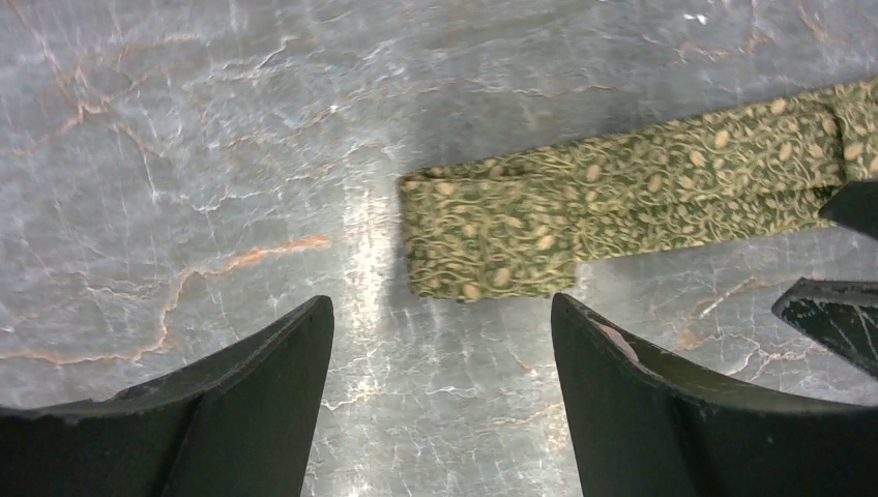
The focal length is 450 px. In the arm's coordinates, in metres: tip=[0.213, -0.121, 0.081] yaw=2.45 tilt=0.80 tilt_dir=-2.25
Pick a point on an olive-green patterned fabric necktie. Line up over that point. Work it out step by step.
Olive-green patterned fabric necktie: pixel (621, 198)
Spot straight below the gripper: (442, 288)
Error right in the image ≈ 0.081 m
Error up in the image ≈ 0.037 m
Image right, in the arm's axes = (cos(yaw), sin(yaw)) = (cos(2.45), sin(2.45)) = (-0.770, 0.638)
Image up, in the arm's axes = (-sin(yaw), cos(yaw)) = (-0.638, -0.770)
Move = error right × image right + error up × image up = 0.081 × (-0.770, 0.638) + 0.037 × (-0.638, -0.770) = (-0.086, 0.023) m
Target = tip + move = (0.213, -0.121) + (-0.086, 0.023) = (0.127, -0.098) m
Distance to move = √((-0.086)² + 0.023²) = 0.089 m
Lined up before the move (within 0.02 m)? 0.089 ≥ 0.02, so no
